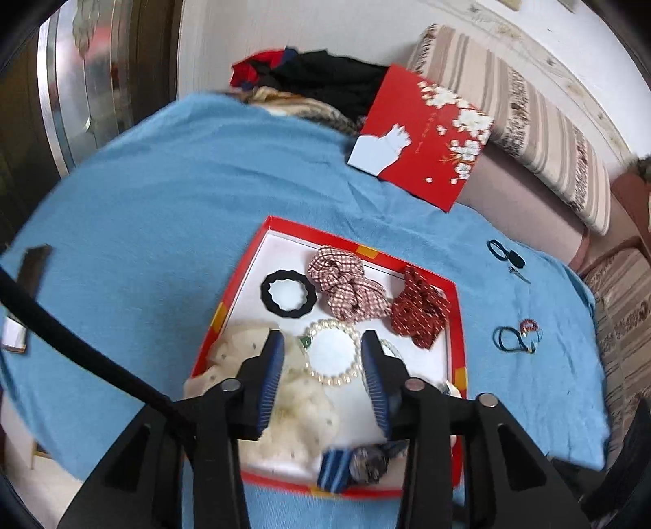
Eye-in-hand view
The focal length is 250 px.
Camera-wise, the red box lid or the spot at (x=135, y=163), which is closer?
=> spot at (x=135, y=163)
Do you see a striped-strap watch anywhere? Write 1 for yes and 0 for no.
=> 1
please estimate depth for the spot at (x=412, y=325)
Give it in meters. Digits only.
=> 0.253
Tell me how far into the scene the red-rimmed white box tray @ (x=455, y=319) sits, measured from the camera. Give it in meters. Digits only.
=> 0.282
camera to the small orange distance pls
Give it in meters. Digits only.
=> Not visible
